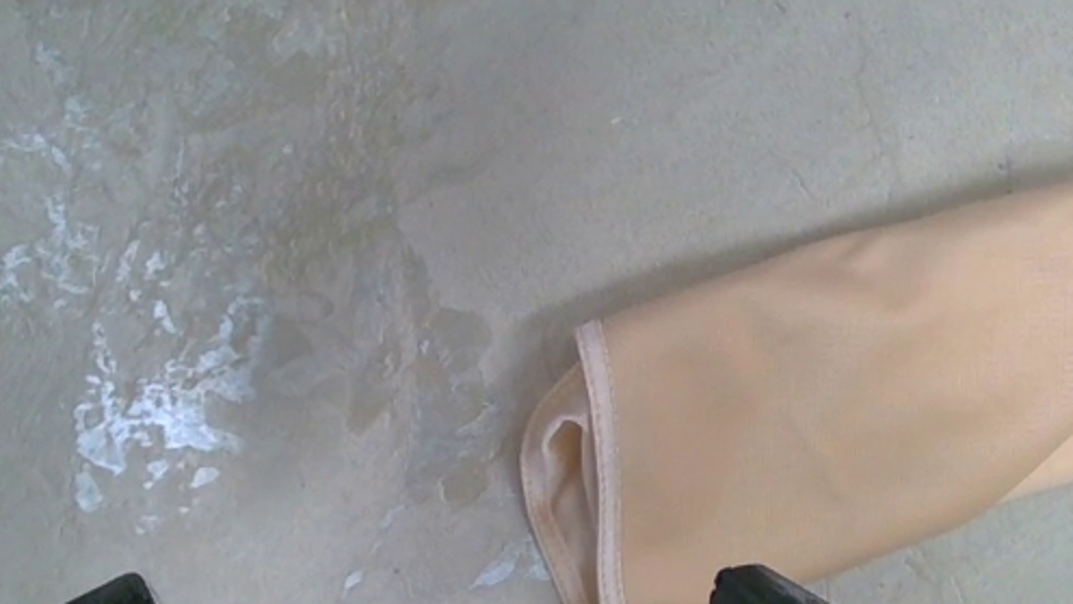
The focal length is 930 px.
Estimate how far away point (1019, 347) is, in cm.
25.9
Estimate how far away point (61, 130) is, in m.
0.243
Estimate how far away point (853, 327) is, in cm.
25.7
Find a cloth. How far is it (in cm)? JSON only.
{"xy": [807, 410], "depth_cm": 26.3}
